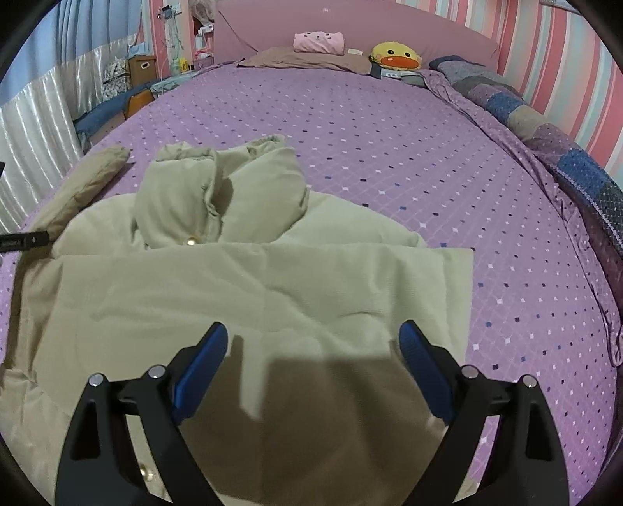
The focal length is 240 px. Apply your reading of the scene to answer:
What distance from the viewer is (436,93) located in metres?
0.800

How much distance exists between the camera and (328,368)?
12.5 centimetres

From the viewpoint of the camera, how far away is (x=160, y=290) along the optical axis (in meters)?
0.149

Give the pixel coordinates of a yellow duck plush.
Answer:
[395,56]

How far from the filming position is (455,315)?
145 millimetres

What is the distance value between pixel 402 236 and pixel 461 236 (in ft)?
0.420

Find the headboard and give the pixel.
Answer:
(272, 27)

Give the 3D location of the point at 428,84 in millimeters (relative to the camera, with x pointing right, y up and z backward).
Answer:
(561, 840, -846)

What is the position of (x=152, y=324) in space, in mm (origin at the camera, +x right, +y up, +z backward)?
(-112, -48, -134)

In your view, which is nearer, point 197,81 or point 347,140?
point 347,140

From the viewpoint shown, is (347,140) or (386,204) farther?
(347,140)

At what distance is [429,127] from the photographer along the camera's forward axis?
1.637 feet

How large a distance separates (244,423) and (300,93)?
736 mm

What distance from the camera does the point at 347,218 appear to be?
0.714ft

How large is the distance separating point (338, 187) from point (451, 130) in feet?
1.606

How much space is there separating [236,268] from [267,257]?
23 mm

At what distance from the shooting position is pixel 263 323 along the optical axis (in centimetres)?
14.4

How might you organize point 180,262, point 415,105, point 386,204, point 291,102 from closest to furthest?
point 180,262, point 386,204, point 291,102, point 415,105

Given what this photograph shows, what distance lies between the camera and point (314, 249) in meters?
0.168

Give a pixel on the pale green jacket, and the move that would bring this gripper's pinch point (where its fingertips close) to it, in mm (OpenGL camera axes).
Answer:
(253, 295), offset (-41, 11, -24)

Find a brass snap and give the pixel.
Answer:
(191, 241)
